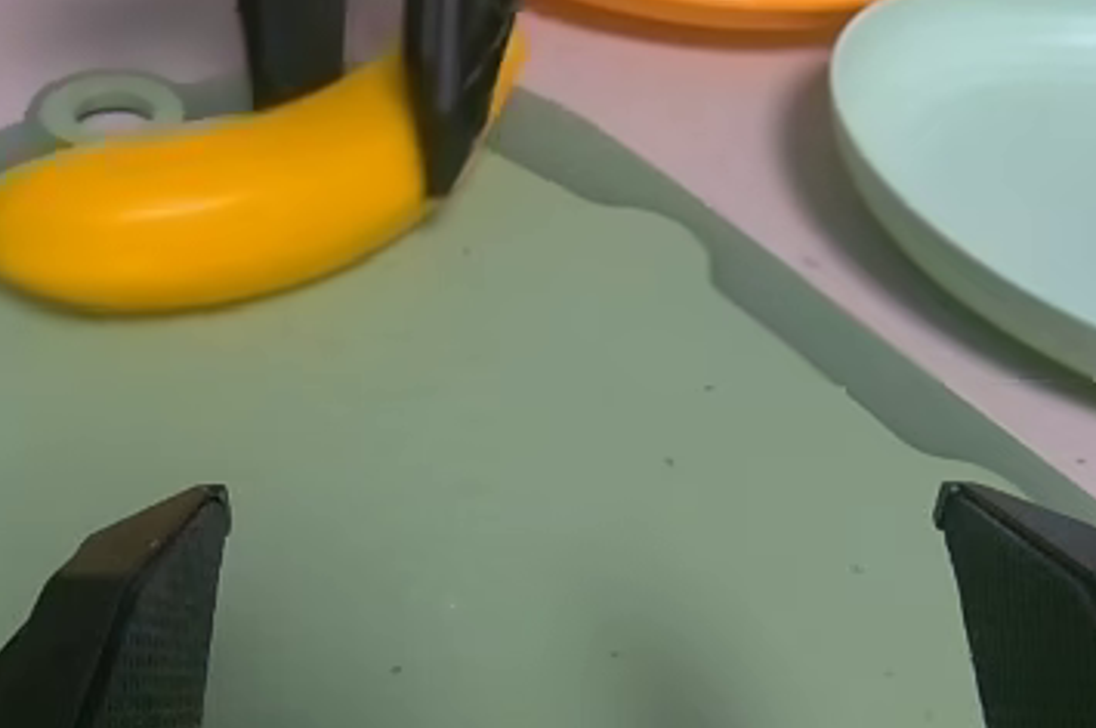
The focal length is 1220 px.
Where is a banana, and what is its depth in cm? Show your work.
Pixel: (263, 202)
Edge pixels: (142, 137), (189, 307)
Size in pixels = √((189 - 142)² + (307 - 137)²) = 176 px
Actual size ≈ 3.7 cm
Depth = focal length · actual size / size in pixels = 1220 · 3.7 / 176 = 25.6 cm
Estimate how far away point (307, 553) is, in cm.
21.6
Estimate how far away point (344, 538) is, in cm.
21.9
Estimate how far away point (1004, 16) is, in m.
0.362
